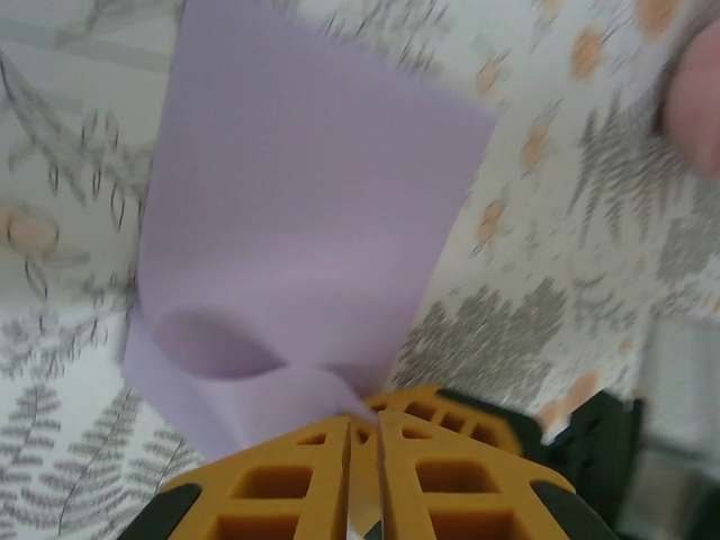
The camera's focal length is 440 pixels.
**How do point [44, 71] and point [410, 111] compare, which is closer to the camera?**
Point [44, 71].

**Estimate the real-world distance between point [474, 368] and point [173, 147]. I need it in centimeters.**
16.6 cm.

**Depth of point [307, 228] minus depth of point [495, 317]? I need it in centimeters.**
-7.4 cm.

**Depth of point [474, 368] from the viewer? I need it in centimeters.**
21.3 cm.

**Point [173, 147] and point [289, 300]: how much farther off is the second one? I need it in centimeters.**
3.5 cm.

